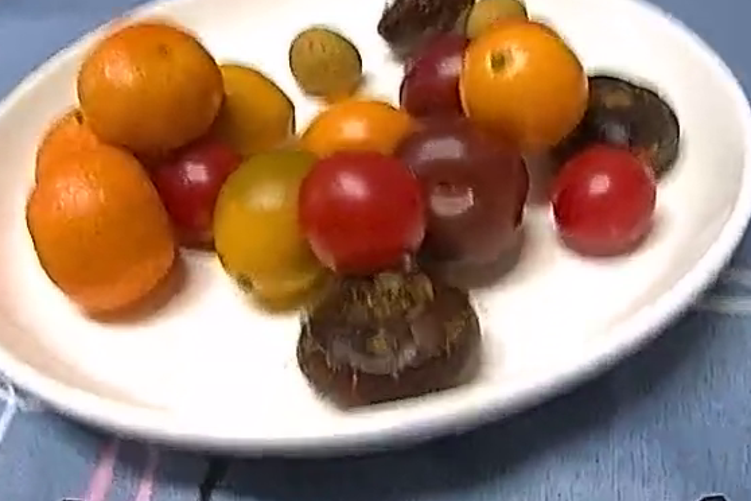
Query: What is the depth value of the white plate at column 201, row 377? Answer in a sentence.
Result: In camera coordinates, the white plate at column 201, row 377 has a depth of 0.211 m.
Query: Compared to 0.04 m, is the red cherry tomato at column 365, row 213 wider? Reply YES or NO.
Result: NO
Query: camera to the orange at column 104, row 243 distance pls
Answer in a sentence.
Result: Along the camera's viewing axis, the orange at column 104, row 243 is 0.208 m out.
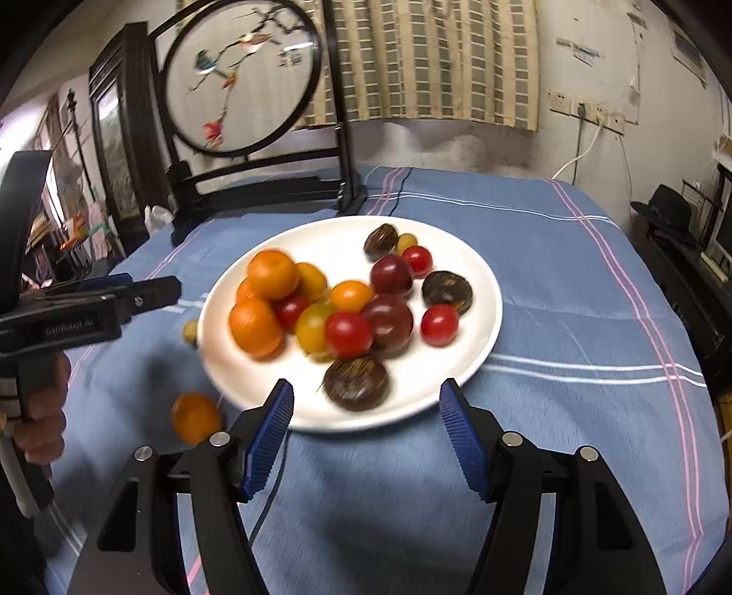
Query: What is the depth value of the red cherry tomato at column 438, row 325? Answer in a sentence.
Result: In camera coordinates, the red cherry tomato at column 438, row 325 has a depth of 0.194 m.
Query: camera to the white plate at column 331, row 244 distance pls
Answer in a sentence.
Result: Along the camera's viewing axis, the white plate at column 331, row 244 is 0.316 m out.
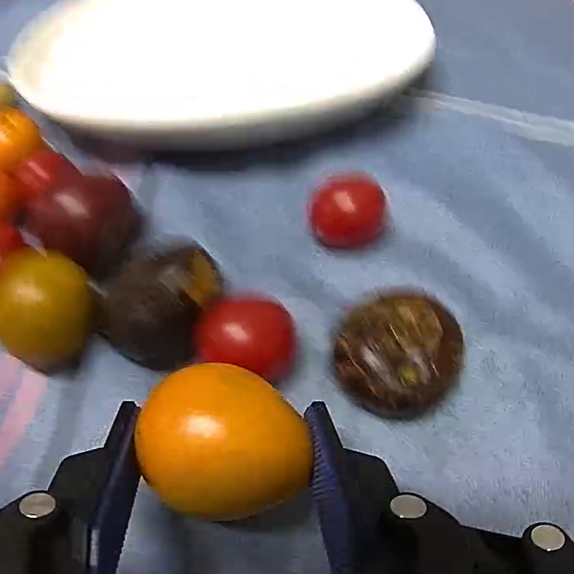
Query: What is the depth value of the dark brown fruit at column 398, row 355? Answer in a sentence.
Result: In camera coordinates, the dark brown fruit at column 398, row 355 has a depth of 0.133 m.
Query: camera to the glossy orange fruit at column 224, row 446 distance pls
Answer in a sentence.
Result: Along the camera's viewing axis, the glossy orange fruit at column 224, row 446 is 0.094 m out.
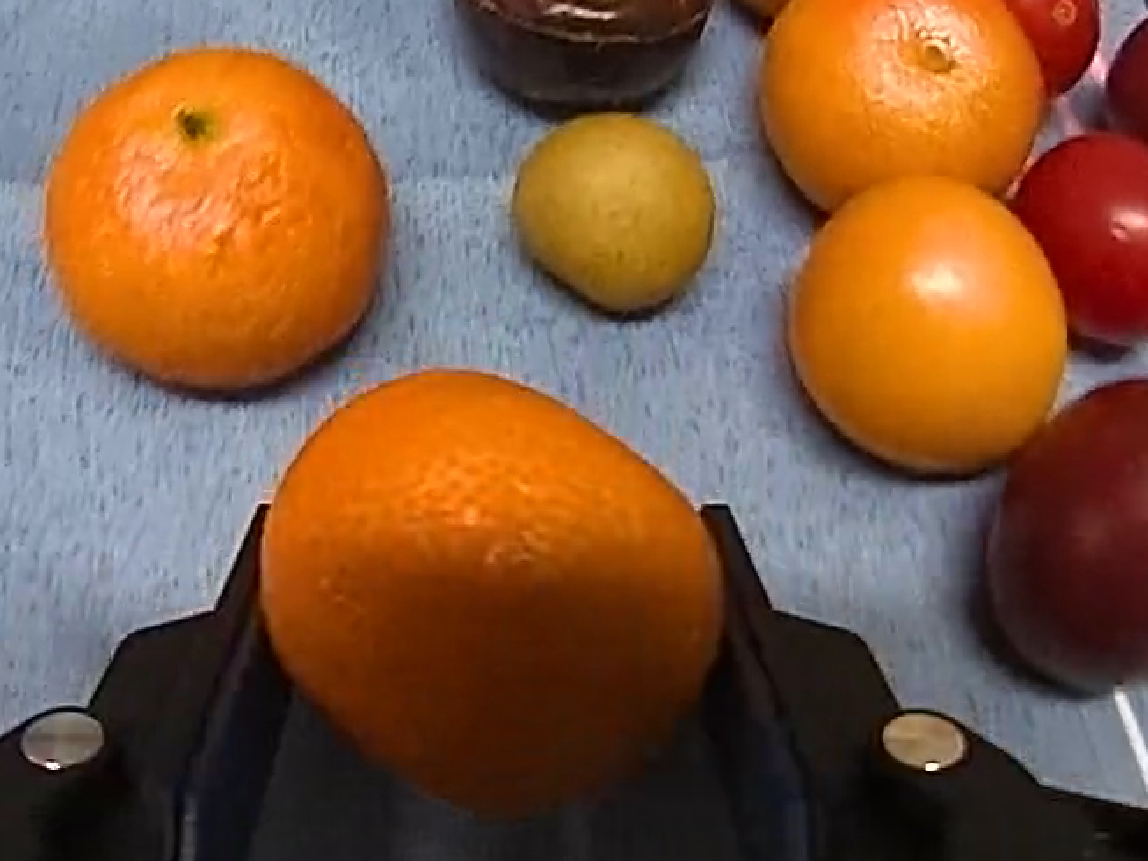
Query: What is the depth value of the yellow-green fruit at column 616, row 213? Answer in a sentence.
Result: In camera coordinates, the yellow-green fruit at column 616, row 213 has a depth of 0.135 m.
